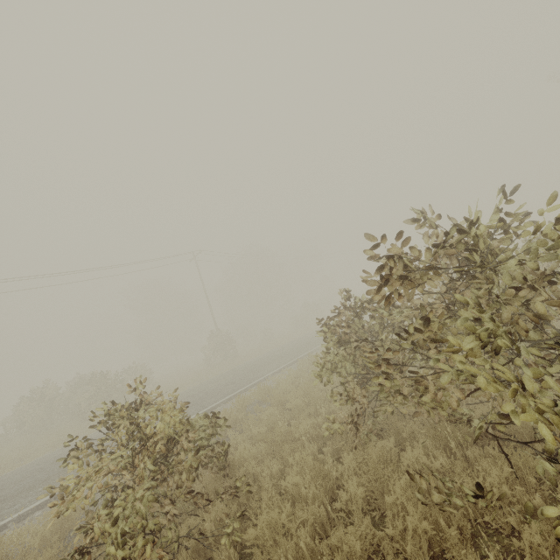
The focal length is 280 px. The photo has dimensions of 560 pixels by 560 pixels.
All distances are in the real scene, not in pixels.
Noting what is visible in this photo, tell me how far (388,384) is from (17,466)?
18404mm

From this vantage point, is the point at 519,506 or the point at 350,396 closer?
the point at 519,506

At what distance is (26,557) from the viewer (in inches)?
182

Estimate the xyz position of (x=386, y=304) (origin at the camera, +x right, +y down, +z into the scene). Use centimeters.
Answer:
(117, 27, 308)

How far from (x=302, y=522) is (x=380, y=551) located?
1.04m

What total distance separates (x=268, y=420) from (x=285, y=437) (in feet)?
5.42

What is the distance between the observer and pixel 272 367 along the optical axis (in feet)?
53.1

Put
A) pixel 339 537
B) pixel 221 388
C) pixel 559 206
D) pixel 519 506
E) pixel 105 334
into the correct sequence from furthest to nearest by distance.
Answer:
pixel 105 334
pixel 221 388
pixel 339 537
pixel 519 506
pixel 559 206

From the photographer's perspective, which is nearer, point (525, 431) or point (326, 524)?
point (326, 524)

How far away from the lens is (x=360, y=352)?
558 cm

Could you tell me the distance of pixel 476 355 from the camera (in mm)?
2584

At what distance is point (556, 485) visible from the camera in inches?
106

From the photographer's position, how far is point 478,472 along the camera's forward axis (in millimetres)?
3934

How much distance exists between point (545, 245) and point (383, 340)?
3.26 metres

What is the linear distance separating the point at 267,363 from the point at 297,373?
19.4 feet

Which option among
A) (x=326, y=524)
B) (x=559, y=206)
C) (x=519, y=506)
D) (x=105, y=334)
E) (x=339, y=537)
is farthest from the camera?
(x=105, y=334)

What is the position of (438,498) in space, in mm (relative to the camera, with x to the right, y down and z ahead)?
(1703, 2341, 3002)

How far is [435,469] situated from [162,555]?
3776 millimetres

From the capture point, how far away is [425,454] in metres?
4.55

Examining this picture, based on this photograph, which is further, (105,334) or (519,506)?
(105,334)

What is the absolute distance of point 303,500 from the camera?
437 centimetres
